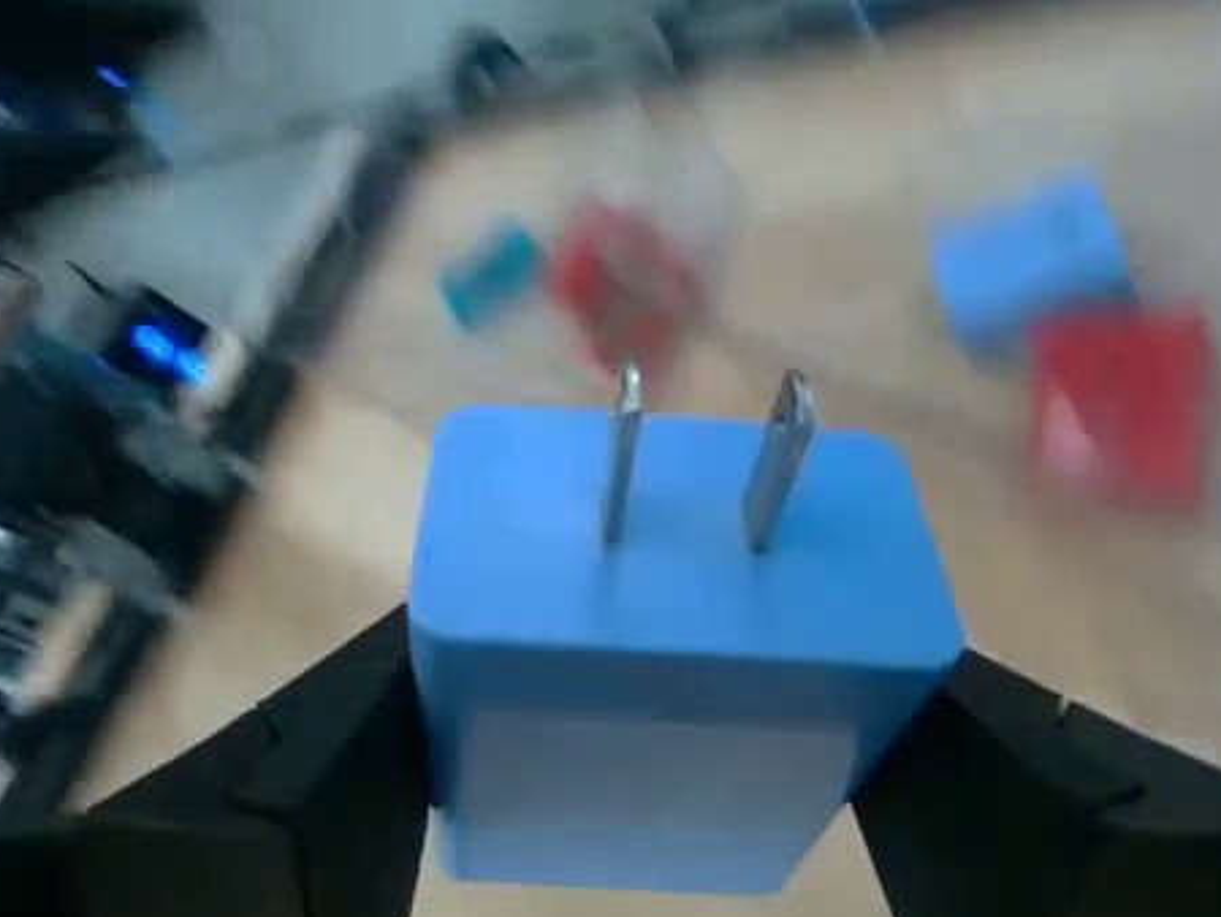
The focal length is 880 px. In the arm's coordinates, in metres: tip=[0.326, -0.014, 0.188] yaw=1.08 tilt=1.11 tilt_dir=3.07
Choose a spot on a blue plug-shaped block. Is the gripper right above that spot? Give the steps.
Blue plug-shaped block: at (687, 638)
Spot straight below the gripper: (646, 632)
Error right in the image ≈ 0.020 m
Error up in the image ≈ -0.016 m
Image right, in the arm's axes = (cos(yaw), sin(yaw)) = (cos(1.08), sin(1.08)) = (0.471, 0.882)
Image up, in the arm's axes = (-sin(yaw), cos(yaw)) = (-0.882, 0.471)
Move = error right * image right + error up * image up = 0.020 * (0.471, 0.882) + (-0.016) * (-0.882, 0.471) = (0.024, 0.010) m
New position = tip + move = (0.326, -0.014) + (0.024, 0.010) = (0.350, -0.004) m
Distance to move = sqrt(0.024^2 + 0.010^2) = 0.026 m
Lined up (within 0.02 m)? 0.026 >= 0.02, so no
